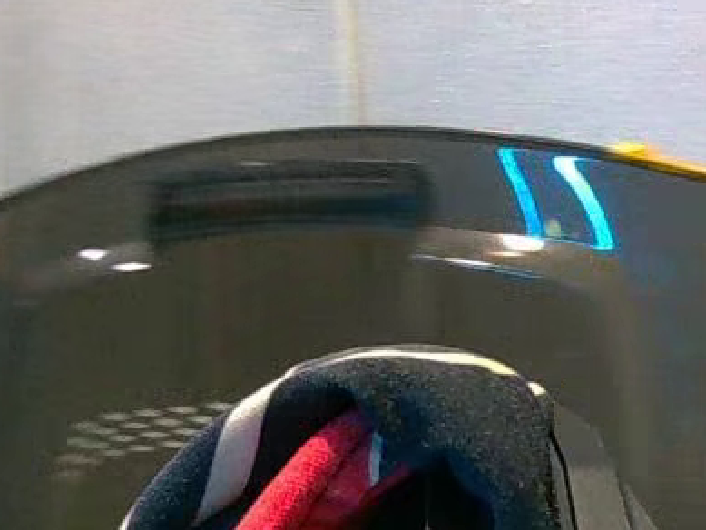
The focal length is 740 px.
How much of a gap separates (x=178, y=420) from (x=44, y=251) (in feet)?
0.401

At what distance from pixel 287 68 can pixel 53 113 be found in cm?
21.7

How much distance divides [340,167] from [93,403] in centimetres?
17.6

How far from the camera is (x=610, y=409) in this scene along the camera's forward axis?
0.293 meters

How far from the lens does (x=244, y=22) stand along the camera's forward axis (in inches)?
22.83

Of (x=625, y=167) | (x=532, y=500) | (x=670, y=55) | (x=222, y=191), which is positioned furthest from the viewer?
(x=670, y=55)

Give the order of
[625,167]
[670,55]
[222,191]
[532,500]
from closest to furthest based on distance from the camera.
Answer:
[532,500]
[625,167]
[222,191]
[670,55]

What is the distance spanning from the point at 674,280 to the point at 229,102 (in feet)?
1.226

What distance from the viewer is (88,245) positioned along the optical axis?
398 millimetres

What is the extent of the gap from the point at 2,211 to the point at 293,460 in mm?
399

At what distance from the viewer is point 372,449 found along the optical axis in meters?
0.079

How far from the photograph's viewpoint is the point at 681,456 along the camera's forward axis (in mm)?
279

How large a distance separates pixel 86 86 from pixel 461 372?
613 mm

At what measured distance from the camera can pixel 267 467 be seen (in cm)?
8.3

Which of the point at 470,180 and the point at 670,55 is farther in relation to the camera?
the point at 670,55

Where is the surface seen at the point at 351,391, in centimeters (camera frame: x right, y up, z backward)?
(0.0, -1.4, -8.1)

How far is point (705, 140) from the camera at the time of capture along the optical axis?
441mm

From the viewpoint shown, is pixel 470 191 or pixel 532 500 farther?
pixel 470 191

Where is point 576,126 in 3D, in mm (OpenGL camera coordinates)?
(145, 90, -471)

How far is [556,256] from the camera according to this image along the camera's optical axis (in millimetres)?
310

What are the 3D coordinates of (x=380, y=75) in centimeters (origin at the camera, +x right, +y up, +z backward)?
(2.0, 13.1, -52.1)

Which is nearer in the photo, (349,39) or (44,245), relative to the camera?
(44,245)

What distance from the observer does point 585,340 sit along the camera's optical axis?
301 millimetres
